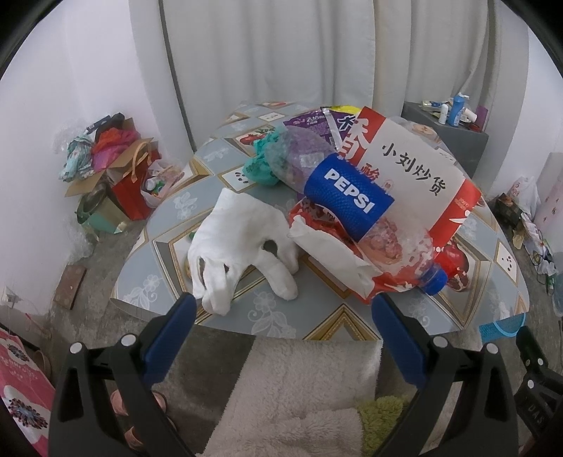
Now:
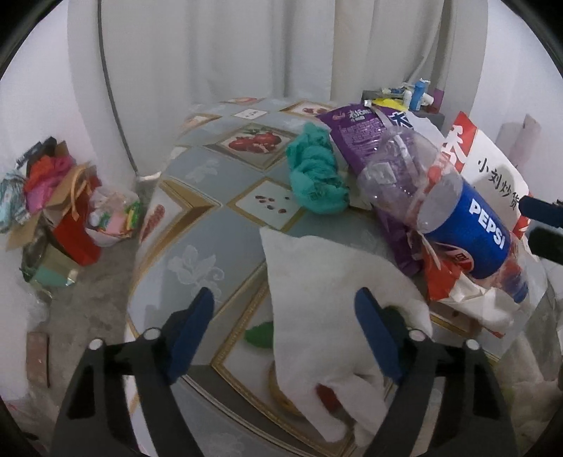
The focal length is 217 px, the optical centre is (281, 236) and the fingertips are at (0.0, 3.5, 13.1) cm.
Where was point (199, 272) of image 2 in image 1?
[186, 204]
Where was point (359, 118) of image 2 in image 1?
[313, 122]
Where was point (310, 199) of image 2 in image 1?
[246, 171]
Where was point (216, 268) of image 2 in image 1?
[194, 203]
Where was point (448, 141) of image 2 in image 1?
[352, 132]
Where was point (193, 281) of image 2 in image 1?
[180, 208]
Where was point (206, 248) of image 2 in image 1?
[194, 194]
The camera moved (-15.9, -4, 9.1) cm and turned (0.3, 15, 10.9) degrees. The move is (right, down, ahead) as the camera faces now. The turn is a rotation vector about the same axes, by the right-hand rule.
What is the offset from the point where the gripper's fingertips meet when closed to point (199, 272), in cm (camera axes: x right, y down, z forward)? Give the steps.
Match in image 1: (186, 204)
Lens distortion: too large to triangulate
Depth ≈ 16.6 cm
Right of the camera ≈ -6.7 cm
Down from the camera ≈ 3.0 cm
Offset = (right, down, depth) - fingertips = (-6.7, 3.0, 16.6) - (0.0, 3.5, 13.1) = (-6.7, -0.5, 3.5) cm
Would closing now pinch that exact spot? no
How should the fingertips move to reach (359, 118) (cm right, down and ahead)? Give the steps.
Match in image 1: (313, 122)
Lens distortion: too large to triangulate
Depth ≈ 19.5 cm
Right of the camera ≈ 8.3 cm
Down from the camera ≈ -12.5 cm
Offset = (right, down, depth) - fingertips = (8.3, -12.5, 19.5) - (0.0, 3.5, 13.1) = (8.3, -16.0, 6.4) cm
Would closing now pinch that exact spot? no
